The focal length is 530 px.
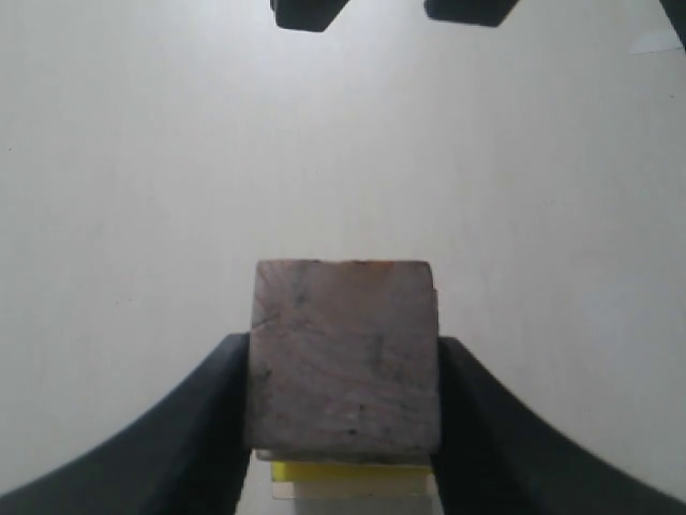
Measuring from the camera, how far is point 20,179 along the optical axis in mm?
390

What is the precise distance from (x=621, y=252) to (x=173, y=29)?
0.384 meters

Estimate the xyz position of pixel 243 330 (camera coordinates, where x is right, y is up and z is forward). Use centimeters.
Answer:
(-6.3, -6.3, 34.2)

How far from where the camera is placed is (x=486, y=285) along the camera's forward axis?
34.9 cm

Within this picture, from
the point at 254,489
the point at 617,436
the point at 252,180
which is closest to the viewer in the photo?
the point at 254,489

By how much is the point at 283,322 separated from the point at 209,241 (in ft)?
0.898

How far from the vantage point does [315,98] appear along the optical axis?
0.413 metres

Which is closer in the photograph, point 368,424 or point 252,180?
point 368,424

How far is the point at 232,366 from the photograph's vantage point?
9.7 cm

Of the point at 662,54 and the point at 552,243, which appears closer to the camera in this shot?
the point at 552,243

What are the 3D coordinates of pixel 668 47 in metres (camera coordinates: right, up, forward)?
(0.258, 0.146, 0.419)

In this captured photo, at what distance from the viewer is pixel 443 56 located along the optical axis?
423mm

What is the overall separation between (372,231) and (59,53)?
29.9 cm

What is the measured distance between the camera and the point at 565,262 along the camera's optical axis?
0.353 metres

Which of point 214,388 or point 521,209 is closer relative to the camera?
point 214,388

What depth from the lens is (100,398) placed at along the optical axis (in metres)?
0.328

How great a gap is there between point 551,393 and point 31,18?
1.625 feet

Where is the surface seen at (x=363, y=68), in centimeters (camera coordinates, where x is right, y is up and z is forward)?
(1.9, 13.2, 42.2)

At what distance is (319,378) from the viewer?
94 mm

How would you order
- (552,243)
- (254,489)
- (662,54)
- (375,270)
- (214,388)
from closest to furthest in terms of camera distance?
(254,489), (214,388), (375,270), (552,243), (662,54)

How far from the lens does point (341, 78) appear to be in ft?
1.374

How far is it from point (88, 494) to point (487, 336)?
0.301m

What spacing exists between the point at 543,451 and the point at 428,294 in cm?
4.0
